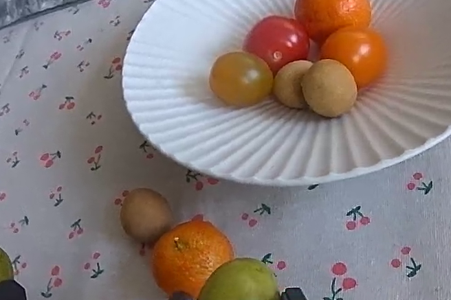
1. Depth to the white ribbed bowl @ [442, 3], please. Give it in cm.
26 cm
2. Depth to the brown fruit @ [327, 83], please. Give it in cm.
24 cm
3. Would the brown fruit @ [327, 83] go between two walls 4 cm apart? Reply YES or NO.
YES
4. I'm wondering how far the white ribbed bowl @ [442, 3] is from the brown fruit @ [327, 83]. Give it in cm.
9 cm
